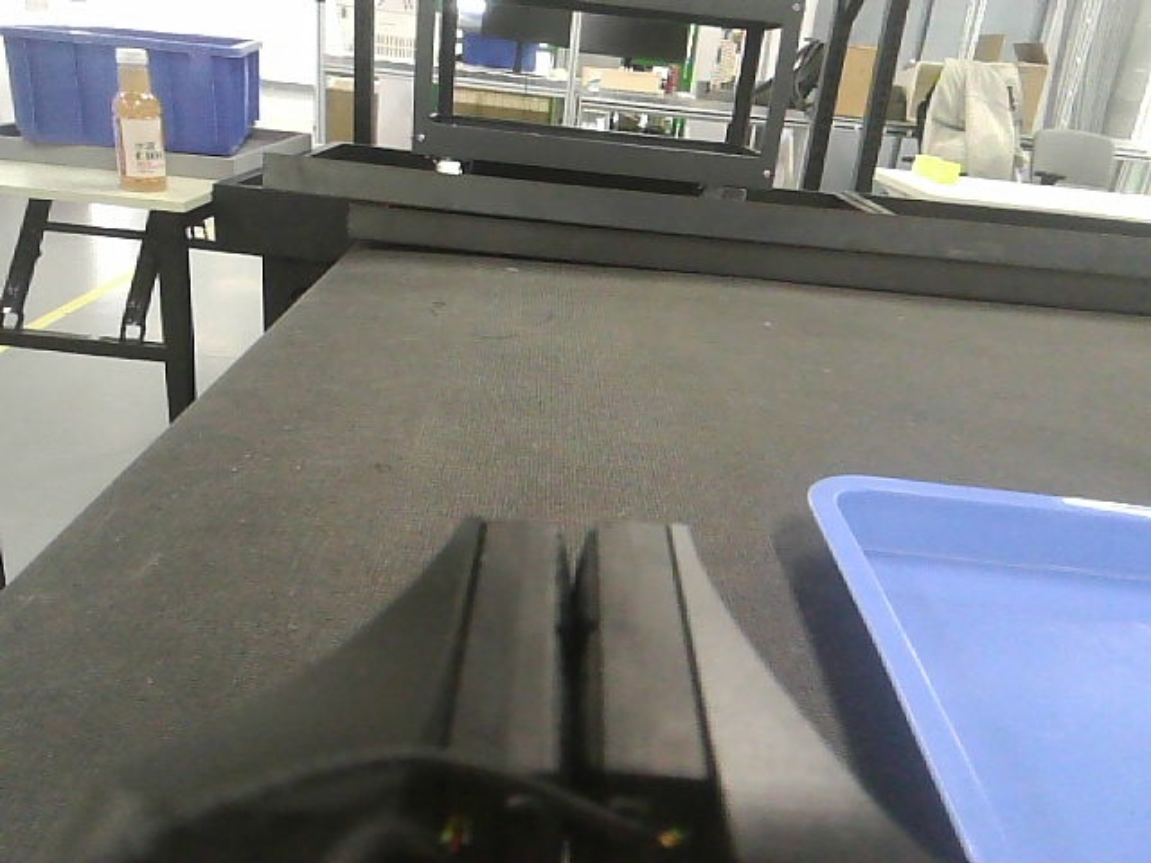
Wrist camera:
longest extent of the brown bottle at x=137, y=121 (inches)	7.4
nearer the camera, the dark blue bin at x=198, y=97 or the black rail at x=720, y=216	black rail
